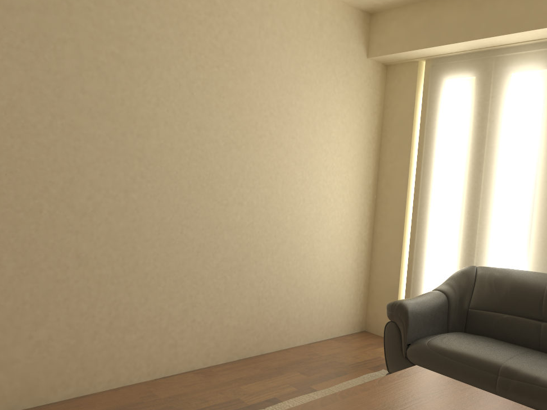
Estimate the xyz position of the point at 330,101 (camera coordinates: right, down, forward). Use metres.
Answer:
(0.49, -0.89, 4.33)

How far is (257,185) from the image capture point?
3.87m

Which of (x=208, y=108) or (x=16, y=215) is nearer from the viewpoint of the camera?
(x=16, y=215)

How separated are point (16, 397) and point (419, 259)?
3286 millimetres

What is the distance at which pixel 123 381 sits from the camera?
3.27 meters

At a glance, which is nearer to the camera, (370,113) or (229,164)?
(229,164)

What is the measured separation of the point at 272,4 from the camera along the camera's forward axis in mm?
3817

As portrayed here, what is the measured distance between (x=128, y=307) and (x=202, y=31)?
193 centimetres

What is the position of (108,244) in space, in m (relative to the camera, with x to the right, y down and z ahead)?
(-1.04, 0.25, 3.12)

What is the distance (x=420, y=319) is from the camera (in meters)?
3.46

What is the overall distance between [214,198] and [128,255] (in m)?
0.75

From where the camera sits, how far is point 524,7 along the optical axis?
11.7 feet

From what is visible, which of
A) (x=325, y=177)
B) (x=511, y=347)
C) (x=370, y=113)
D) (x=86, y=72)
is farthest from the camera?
(x=370, y=113)

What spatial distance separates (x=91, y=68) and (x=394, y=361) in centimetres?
273

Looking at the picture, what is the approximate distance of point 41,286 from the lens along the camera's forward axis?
2.87m

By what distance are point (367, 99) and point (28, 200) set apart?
10.1 ft

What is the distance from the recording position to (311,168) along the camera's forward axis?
425 centimetres

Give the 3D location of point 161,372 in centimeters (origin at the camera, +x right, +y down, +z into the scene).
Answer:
(-78, 117, 345)

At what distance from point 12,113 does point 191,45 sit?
125 centimetres

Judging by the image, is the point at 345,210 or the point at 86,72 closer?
the point at 86,72

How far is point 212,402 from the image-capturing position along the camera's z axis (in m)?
3.13

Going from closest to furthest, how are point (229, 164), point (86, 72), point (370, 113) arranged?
1. point (86, 72)
2. point (229, 164)
3. point (370, 113)

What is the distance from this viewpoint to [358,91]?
457 cm
